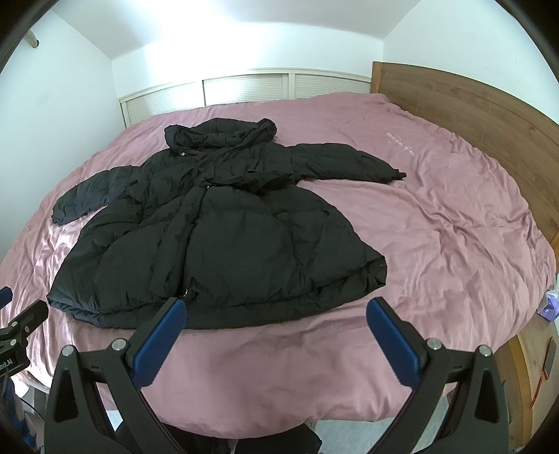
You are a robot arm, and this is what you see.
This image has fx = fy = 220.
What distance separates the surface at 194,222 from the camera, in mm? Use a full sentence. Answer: From the lens, the surface at 194,222 is about 325 millimeters away.
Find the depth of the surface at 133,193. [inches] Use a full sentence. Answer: The camera sees the surface at 133,193 at a depth of 16.6 inches.
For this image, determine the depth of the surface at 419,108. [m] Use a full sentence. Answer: The distance between the lens and the surface at 419,108 is 0.905 meters.
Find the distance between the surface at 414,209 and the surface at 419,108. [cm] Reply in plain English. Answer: Straight-line distance, the surface at 414,209 to the surface at 419,108: 95.6 centimeters.
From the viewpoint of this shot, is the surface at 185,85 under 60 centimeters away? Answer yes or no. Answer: no
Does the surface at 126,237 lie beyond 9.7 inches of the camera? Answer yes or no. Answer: yes
